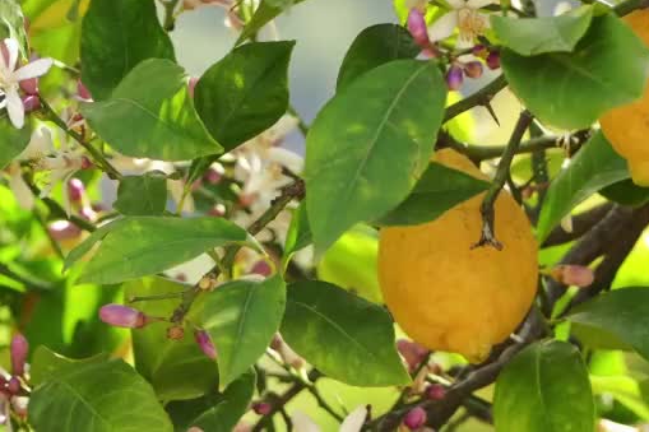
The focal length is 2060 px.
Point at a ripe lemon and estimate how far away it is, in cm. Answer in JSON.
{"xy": [459, 274], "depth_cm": 81.8}
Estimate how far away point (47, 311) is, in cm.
107.2
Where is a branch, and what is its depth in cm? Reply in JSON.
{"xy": [501, 181], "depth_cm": 80.0}
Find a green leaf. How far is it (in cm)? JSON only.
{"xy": [371, 147], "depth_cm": 70.1}
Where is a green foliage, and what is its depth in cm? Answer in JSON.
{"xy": [342, 335], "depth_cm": 80.1}
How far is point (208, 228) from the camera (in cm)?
76.9
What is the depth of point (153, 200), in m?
0.863
